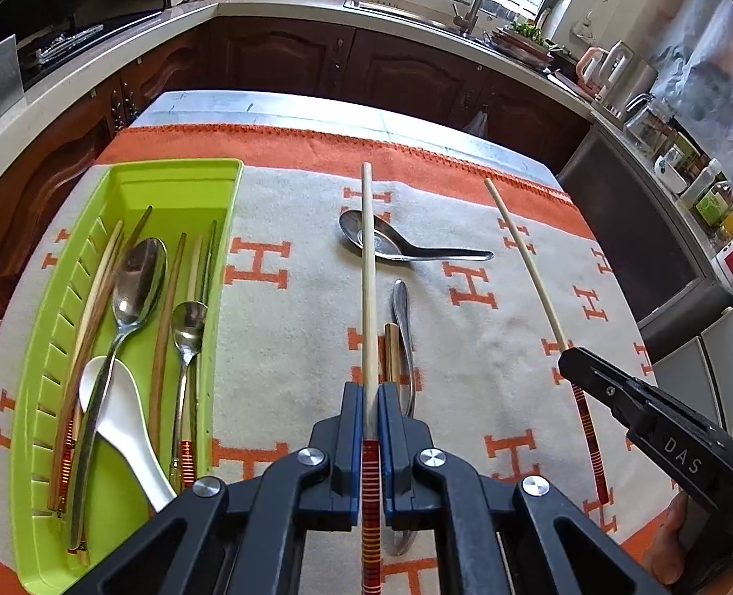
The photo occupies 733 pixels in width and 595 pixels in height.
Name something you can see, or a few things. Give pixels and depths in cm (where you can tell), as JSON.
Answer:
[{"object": "tabletop", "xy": [473, 332], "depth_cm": 24.9}, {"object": "sink tap", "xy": [478, 2]}, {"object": "green tray", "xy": [224, 245], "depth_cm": 17.7}]

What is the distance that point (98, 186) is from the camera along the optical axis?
0.178m

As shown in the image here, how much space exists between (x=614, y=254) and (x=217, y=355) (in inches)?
35.79

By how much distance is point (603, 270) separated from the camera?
1.221 ft

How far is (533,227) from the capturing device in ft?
1.196

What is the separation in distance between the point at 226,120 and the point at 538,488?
0.437 m

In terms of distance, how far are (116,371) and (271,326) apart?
0.106 meters

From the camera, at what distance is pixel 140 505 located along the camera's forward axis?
122mm

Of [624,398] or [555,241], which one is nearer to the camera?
[624,398]

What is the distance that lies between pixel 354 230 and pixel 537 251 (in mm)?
215

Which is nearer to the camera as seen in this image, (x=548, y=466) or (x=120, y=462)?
(x=120, y=462)

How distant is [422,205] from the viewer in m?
0.320

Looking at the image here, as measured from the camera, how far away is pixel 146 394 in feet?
0.516

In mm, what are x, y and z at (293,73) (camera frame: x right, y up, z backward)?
(-181, 568, -688)

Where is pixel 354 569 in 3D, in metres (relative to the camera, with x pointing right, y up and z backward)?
(-0.006, -0.148, -0.136)

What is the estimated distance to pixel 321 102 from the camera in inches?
16.46

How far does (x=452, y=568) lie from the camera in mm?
45

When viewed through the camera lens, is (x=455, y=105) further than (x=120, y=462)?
Yes
